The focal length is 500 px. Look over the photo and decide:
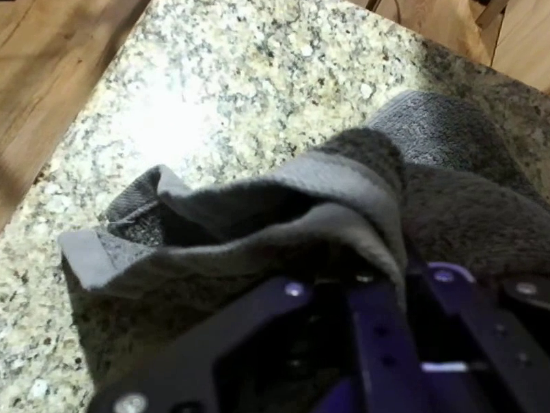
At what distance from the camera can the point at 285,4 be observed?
39.7 centimetres

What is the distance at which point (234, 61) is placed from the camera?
36.9cm

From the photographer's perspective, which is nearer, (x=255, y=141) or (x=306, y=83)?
(x=255, y=141)

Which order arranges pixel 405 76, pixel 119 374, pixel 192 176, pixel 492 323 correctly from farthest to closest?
1. pixel 405 76
2. pixel 192 176
3. pixel 119 374
4. pixel 492 323

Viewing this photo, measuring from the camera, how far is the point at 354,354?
0.302 ft

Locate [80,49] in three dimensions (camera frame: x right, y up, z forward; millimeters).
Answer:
(-489, 396, 1282)

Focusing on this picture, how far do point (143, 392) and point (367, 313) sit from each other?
47mm

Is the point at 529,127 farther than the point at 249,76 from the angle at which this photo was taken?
Yes

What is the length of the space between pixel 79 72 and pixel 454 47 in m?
1.08

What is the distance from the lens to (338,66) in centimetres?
38.7

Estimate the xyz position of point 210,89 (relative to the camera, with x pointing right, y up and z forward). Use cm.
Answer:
(-4.6, 8.3, 35.7)

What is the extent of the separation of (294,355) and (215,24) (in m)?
0.31

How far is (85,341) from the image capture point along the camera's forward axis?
0.930ft

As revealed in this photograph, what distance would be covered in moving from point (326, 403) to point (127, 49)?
0.33 m

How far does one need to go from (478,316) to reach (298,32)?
1.076ft

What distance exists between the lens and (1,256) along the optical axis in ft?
0.95

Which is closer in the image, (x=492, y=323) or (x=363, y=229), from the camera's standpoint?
(x=492, y=323)

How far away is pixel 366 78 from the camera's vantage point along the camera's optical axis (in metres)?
0.39

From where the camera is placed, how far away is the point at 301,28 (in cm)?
39.2

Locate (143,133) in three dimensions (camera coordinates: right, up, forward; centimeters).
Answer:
(-8.7, 4.8, 33.5)

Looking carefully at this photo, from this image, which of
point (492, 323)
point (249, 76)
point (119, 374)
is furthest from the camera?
point (249, 76)

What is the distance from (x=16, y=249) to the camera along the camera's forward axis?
0.29 meters

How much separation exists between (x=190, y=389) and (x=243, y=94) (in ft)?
0.97
